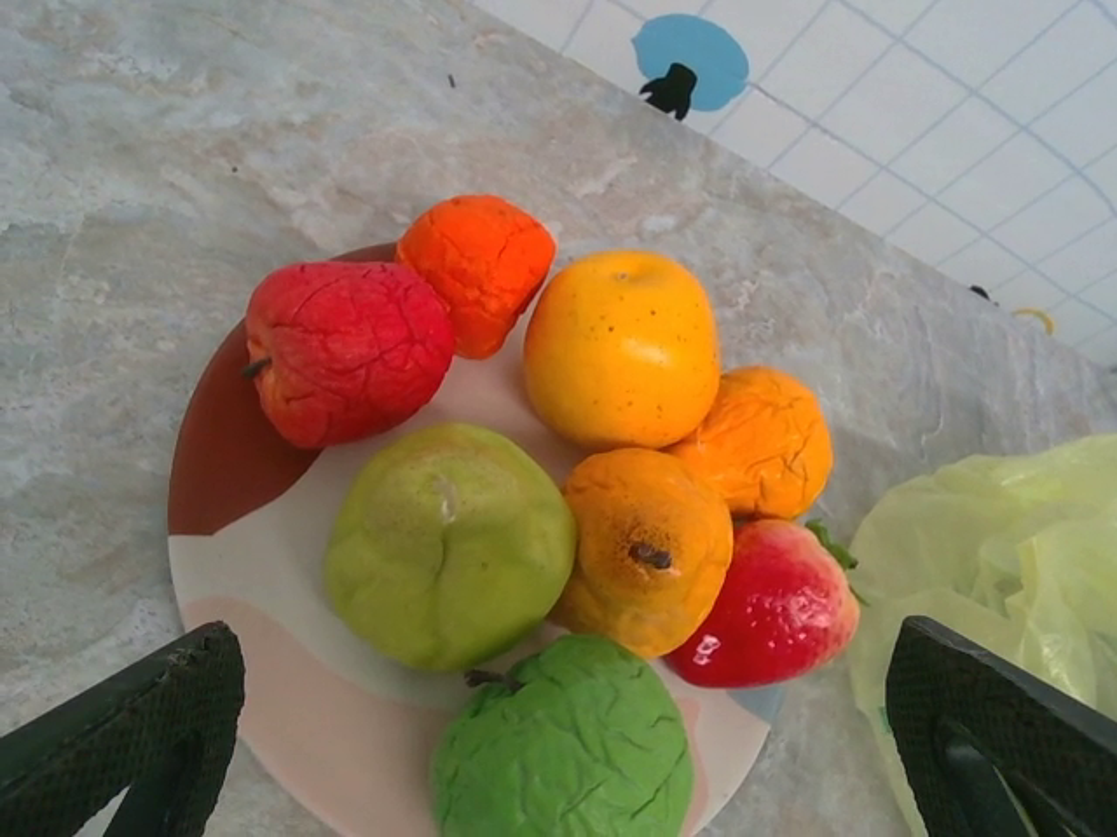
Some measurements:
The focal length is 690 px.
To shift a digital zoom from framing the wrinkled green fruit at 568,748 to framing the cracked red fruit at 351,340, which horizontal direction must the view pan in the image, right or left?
Left
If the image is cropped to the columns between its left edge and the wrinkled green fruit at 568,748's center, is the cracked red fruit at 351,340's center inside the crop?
Yes
